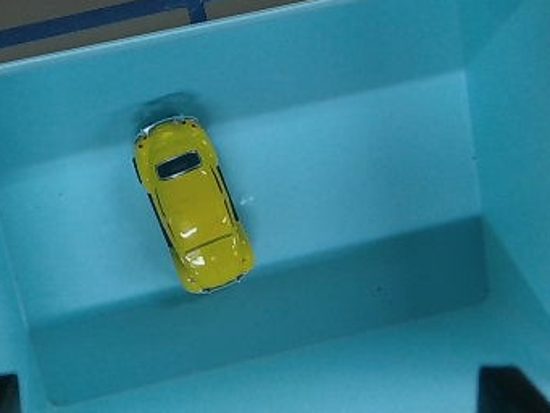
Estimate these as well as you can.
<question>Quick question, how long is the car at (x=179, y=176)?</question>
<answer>About 10.8 centimetres</answer>
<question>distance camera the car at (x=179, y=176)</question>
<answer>About 42.3 centimetres</answer>
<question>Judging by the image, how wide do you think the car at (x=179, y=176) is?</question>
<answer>About 4.4 centimetres</answer>
